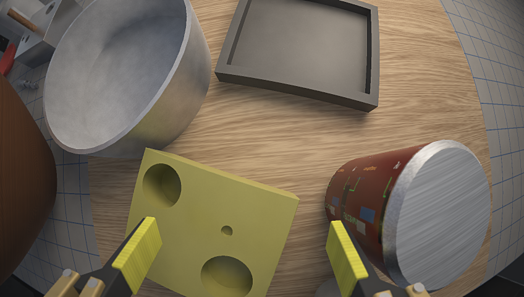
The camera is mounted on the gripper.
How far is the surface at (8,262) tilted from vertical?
20°.
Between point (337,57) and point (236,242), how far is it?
176 mm.
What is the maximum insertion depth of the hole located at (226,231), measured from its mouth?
4 mm.
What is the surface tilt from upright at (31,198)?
30°.
